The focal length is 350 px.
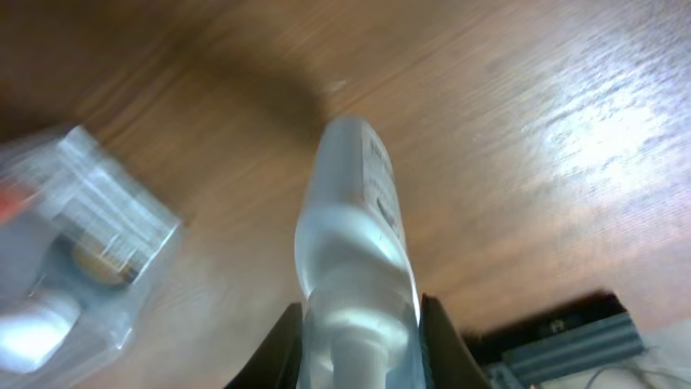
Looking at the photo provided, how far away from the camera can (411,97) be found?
21.1 centimetres

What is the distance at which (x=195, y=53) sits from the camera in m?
0.206

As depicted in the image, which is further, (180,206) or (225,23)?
(180,206)

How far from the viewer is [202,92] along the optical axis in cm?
21.8

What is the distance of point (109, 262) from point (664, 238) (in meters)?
0.367

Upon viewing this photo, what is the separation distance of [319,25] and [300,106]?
0.157ft

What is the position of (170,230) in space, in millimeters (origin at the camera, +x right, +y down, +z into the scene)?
(-125, 27, 253)

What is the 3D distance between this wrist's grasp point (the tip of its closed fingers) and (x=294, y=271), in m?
0.202

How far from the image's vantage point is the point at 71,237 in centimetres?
18.4

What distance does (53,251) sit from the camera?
0.567ft

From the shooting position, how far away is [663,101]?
0.202 meters

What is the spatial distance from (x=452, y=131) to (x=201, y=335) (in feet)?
0.988

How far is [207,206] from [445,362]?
23.4 cm

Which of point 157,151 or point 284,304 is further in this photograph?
point 284,304

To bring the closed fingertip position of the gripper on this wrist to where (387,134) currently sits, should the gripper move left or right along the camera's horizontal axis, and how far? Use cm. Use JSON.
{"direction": "right", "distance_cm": 2.9}

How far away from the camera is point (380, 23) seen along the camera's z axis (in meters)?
0.191

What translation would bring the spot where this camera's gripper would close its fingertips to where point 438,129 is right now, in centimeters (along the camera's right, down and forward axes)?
(6.1, -7.5, 12.5)

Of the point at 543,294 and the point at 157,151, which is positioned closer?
the point at 157,151

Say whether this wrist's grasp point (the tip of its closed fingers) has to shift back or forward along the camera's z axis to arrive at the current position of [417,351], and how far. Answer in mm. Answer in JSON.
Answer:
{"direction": "back", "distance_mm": 26}

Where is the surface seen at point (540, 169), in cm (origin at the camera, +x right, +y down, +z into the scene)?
(13.0, -1.6, 22.9)

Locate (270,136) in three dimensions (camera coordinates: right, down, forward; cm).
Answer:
(-4.7, -3.7, 23.0)

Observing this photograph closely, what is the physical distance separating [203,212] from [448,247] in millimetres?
189

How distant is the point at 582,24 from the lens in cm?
18.5

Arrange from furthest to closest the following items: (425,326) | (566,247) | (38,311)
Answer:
(566,247), (38,311), (425,326)

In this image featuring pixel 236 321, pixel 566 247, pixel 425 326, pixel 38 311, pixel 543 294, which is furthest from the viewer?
pixel 236 321

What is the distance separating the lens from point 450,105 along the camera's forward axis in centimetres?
21.2

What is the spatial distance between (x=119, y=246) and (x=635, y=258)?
0.357m
